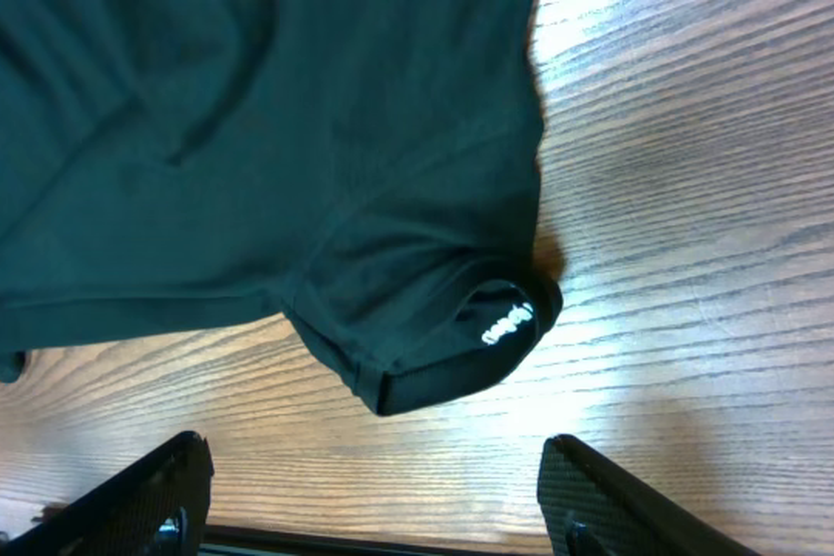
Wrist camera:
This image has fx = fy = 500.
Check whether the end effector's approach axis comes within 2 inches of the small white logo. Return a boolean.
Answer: False
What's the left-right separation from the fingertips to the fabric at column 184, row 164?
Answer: 4.2 inches to the left.
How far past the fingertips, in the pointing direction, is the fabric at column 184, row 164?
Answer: About 8.2 inches.
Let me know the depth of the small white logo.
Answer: About 9.2 inches.
